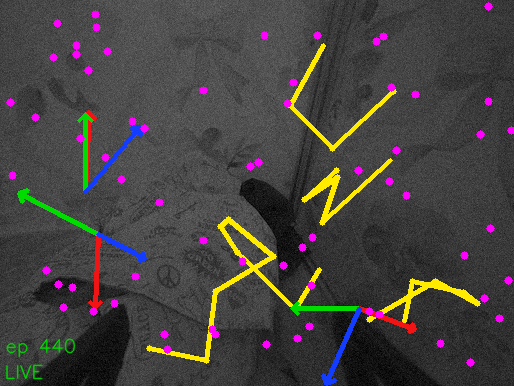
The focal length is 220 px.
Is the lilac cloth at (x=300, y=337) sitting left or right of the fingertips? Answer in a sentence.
To bring the tool in line with the lilac cloth at (x=300, y=337), nudge it right.
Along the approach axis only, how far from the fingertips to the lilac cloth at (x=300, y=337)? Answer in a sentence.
To be level with the lilac cloth at (x=300, y=337), the gripper must still advance 9.6 centimeters.
